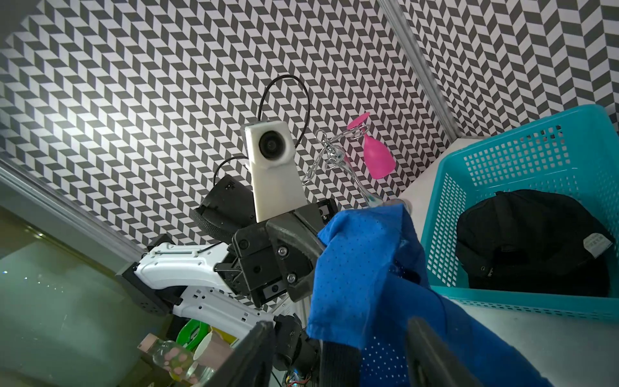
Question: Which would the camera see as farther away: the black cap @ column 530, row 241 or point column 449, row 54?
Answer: point column 449, row 54

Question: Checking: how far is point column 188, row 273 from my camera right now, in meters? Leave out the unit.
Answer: 0.332

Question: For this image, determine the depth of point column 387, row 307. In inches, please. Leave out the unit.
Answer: 3.8

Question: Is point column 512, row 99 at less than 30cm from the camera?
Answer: Nope

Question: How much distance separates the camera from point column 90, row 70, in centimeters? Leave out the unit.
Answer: 49.5

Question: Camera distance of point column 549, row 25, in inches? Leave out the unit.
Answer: 14.5

